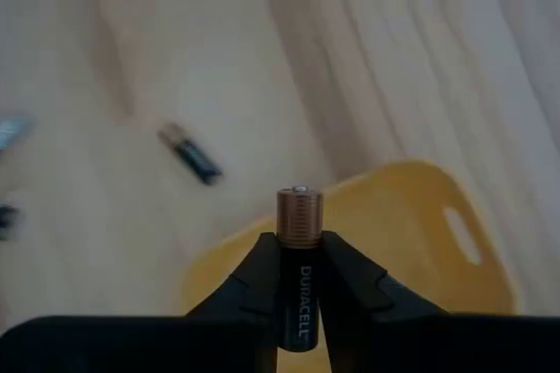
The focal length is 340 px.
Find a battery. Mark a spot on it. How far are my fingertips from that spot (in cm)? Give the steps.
Where the fingertips would meet: pixel (290, 246), depth ≈ 10.9 cm
Battery: pixel (175, 138), depth ≈ 23.1 cm
Ahead = object depth − fingertip depth = 23.1 − 10.9 = 12.2 cm
Right of the fingertips ≈ -6.7 cm
Down from the fingertips ≈ -5.3 cm
Straight-line distance = √(ahead² + right² + down²) = √(12.2² + (-6.7)² + (-5.3)²) = 14.9 cm
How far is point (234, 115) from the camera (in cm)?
22.9
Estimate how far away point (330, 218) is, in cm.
21.7
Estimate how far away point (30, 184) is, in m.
0.24
